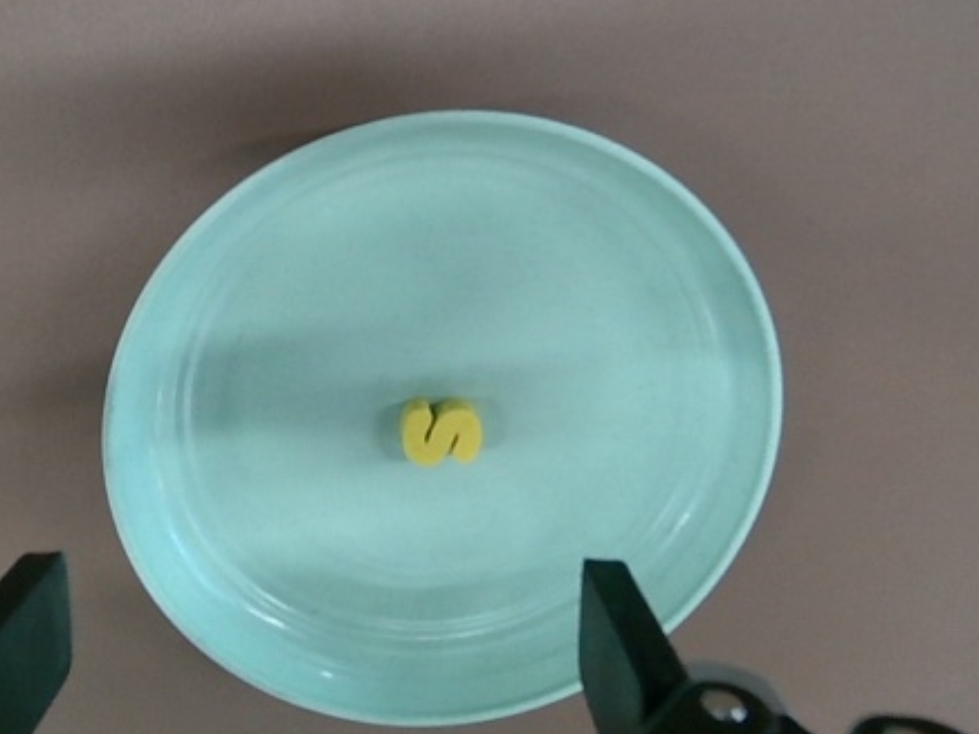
the green plate at pixel (232, 373) forward offset from the gripper tips along the gripper's axis: 100 mm
TCP correction for the green plate at pixel (232, 373): Left by 36 mm, then up by 15 mm
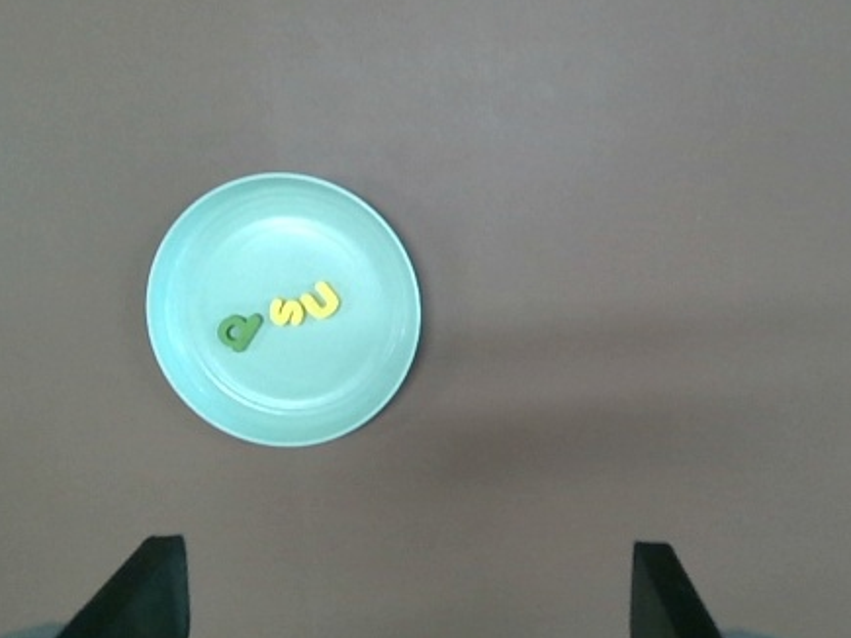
the green plate at pixel (349, 370) forward offset from the gripper tips along the gripper's axis: 398 mm
